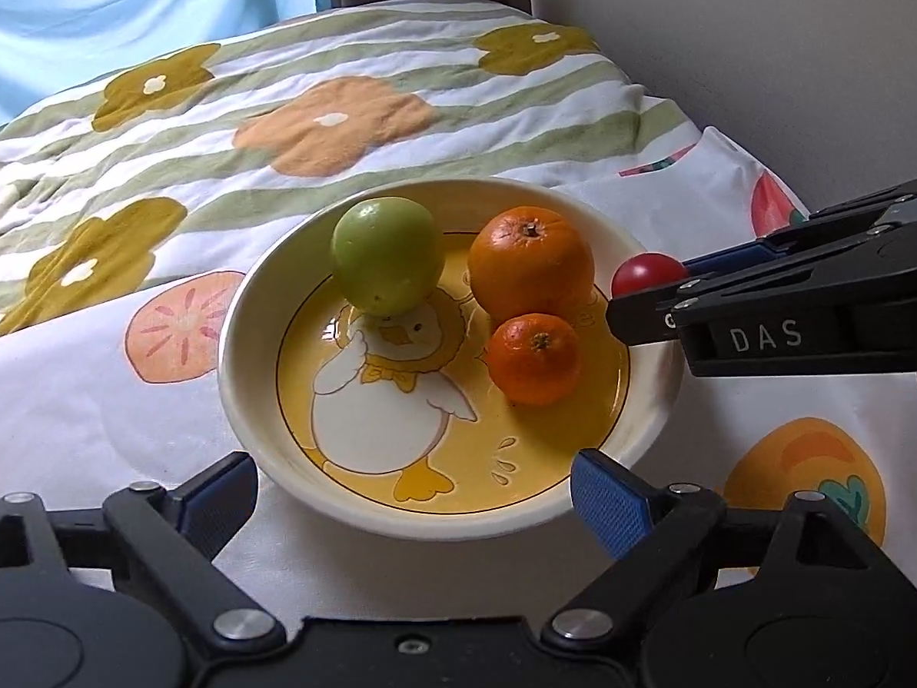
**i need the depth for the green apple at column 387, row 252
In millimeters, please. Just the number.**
247

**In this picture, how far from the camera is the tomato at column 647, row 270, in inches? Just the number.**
7.5

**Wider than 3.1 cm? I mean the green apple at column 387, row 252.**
Yes.

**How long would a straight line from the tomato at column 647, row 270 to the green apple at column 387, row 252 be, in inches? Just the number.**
4.4

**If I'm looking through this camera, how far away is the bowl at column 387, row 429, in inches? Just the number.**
9.2

